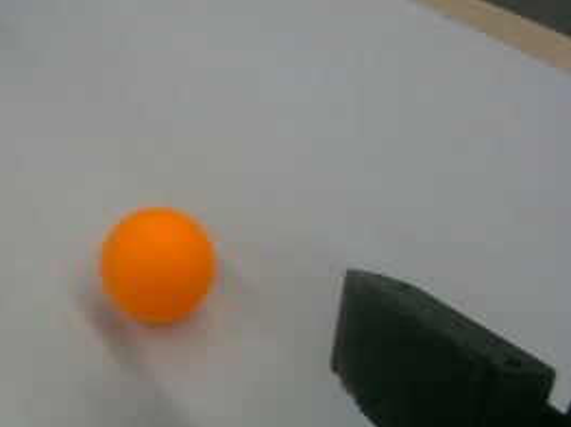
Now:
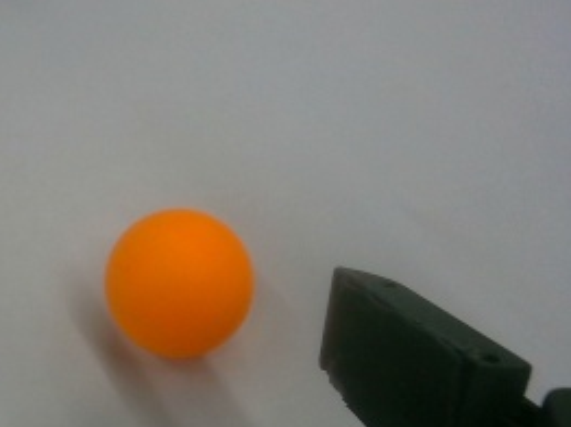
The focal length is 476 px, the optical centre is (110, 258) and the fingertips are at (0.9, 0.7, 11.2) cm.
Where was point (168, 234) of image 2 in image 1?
[147, 226]
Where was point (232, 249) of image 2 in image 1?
[197, 237]
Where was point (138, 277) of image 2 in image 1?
[126, 258]
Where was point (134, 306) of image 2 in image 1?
[123, 280]
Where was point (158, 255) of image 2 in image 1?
[140, 241]
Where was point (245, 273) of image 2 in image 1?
[208, 257]
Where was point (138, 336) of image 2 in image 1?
[129, 307]
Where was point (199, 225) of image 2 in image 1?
[171, 219]
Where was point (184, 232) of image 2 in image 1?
[159, 224]
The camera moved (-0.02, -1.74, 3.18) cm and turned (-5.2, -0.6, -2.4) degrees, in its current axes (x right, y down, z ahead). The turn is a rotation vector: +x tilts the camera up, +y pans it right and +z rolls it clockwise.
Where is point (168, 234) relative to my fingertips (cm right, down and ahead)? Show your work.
Same point in image 1: (147, 226)
Lens distortion: small
Corrected for the turn = (147, 226) rotated by (5.2, 0.6, 2.4) degrees = (155, 184)
Parallax in y = 184 - 234 = -50 px
Pixels from centre = 184 - 258 = -74 px
Depth = (focal length * move down - pixels from centre * move ahead) / parallax = (476 * (-1.74) - (-74) * 3.18) / (-50) = (-828.24 - (-235.32)) / (-50) = -592.92 / (-50) = 11.9 cm
Right of the camera = (x - centre x) * depth / focal length = (168 - 110) * 11.9 / 476 = 1.5 cm
Down from the camera = (y - centre y) * depth / focal length = (234 - 258) * 11.9 / 476 = -0.6 cm
From the fingertips = (right, down, depth) - fingertips = (1.5, -0.6, 11.9) - (0.9, 0.7, 11.2) = (0.6, -1.3, 0.7) cm
Between the fingers? maybe
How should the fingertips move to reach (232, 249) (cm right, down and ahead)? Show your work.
Same point in image 1: (197, 237)
Lens distortion: small
Corrected for the turn = (197, 237) rotated by (5.2, 0.6, 2.4) degrees = (205, 197)
Parallax in y = 197 - 249 = -52 px
Pixels from centre = 197 - 258 = -61 px
Depth = (focal length * move down - pixels from centre * move ahead) / parallax = (476 * (-1.74) - (-61) * 3.18) / (-52) = (-828.24 - (-193.98)) / (-52) = -634.26 / (-52) = 12.2 cm
Right of the camera = (x - centre x) * depth / focal length = (232 - 110) * 12.2 / 476 = 3.1 cm
Down from the camera = (y - centre y) * depth / focal length = (249 - 258) * 12.2 / 476 = -0.2 cm
From the fingertips = (right, down, depth) - fingertips = (3.1, -0.2, 12.2) - (0.9, 0.7, 11.2) = (2.2, -0.9, 1.0) cm
Between the fingers? maybe
